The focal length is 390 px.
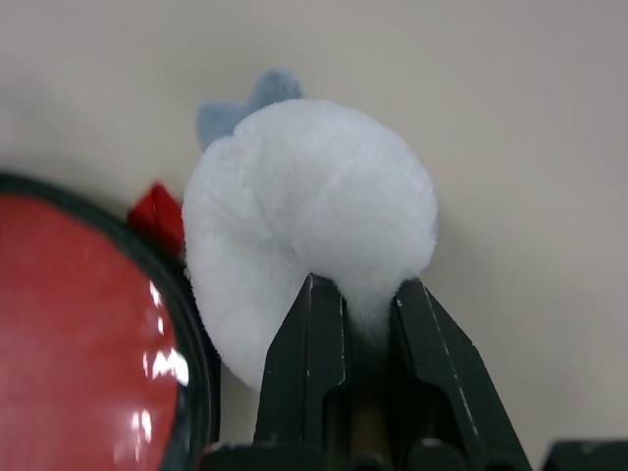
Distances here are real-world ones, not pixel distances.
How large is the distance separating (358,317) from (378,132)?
4.1cm

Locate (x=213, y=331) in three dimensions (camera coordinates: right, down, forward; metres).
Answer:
(-0.026, 0.026, 0.106)

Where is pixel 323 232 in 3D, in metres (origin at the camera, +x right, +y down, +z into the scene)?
(0.003, -0.001, 0.080)

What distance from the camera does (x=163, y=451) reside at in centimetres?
13.0

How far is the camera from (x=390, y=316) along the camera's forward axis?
0.08 metres

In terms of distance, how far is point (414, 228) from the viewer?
0.258ft

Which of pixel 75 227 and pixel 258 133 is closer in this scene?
pixel 258 133

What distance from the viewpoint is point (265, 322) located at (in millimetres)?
93

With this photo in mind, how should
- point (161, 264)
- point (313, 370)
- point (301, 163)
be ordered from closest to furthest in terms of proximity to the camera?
1. point (313, 370)
2. point (301, 163)
3. point (161, 264)

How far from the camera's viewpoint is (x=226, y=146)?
9.8cm

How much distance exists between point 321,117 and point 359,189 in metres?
0.02

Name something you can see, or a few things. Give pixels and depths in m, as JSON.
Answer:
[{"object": "fluffy white pom-pom", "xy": [309, 211], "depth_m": 0.082}]

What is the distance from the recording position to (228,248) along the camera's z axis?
9.8cm

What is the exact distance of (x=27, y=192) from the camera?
5.92 inches

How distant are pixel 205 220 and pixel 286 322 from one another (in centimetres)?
4.2

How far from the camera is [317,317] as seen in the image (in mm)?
68

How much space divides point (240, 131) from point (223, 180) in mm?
13

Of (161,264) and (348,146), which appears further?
(161,264)
